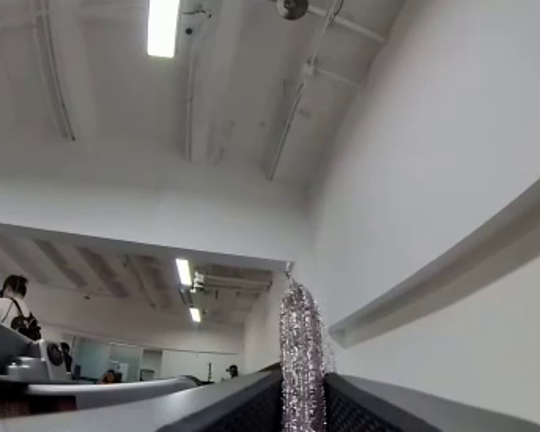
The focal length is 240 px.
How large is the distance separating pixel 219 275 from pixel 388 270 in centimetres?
341.1

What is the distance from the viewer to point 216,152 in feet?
8.59

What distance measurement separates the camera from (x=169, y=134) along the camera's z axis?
8.406 feet

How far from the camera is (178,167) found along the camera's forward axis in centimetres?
250.0

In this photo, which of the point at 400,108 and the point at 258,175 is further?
the point at 258,175

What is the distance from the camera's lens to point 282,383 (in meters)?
0.09

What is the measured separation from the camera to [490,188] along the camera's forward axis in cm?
58.8

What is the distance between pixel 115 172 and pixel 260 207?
151.8 cm

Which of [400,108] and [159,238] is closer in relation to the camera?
[400,108]

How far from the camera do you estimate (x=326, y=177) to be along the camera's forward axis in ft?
7.03

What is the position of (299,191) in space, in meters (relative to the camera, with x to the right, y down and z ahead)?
(0.337, -0.282, 2.715)

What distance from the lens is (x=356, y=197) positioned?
1528 millimetres

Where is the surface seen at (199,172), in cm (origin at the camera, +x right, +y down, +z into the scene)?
(-74.8, -46.2, 252.6)

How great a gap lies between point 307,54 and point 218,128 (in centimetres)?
111.2

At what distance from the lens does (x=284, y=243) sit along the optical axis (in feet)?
7.27

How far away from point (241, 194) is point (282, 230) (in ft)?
1.88

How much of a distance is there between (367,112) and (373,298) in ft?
4.17

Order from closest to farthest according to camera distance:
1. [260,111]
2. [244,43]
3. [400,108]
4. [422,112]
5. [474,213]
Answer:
[474,213] → [422,112] → [400,108] → [244,43] → [260,111]

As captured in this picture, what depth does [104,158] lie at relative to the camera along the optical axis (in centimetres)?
234.3

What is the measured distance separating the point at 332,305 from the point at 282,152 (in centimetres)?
154.8

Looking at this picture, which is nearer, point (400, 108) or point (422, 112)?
point (422, 112)

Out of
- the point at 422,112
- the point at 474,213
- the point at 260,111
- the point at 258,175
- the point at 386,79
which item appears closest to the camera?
the point at 474,213

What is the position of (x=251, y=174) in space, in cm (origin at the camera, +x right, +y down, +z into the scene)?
(-21.4, -46.8, 269.5)
